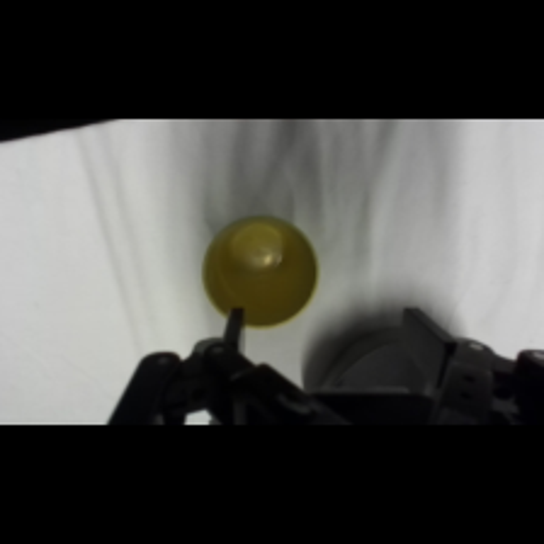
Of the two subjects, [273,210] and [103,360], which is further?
[103,360]

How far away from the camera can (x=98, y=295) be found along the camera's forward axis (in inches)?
10.97

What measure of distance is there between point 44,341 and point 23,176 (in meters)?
0.155

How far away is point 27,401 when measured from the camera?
30.5 cm

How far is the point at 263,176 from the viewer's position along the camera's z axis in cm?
25.6

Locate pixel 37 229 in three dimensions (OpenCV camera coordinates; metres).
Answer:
(-0.209, -0.041, 0.261)

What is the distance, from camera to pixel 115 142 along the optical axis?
24.4cm

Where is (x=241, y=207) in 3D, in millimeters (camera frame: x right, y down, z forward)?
(-28, -61, 262)

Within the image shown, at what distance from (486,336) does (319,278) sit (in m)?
0.191

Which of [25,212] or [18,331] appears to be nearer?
[25,212]

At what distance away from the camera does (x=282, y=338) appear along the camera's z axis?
29.8cm

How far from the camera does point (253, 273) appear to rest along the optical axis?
0.267 metres

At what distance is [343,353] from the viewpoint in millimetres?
304

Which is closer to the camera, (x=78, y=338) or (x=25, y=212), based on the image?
(x=25, y=212)

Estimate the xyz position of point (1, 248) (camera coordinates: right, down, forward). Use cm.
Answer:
(-24.4, -2.4, 26.4)

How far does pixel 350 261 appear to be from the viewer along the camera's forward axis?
0.279 m

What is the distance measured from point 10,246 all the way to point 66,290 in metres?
0.059

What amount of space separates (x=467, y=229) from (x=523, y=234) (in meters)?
0.056

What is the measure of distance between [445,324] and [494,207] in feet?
0.394

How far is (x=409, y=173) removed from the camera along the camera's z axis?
10.26 inches

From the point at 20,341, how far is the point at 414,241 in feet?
1.287
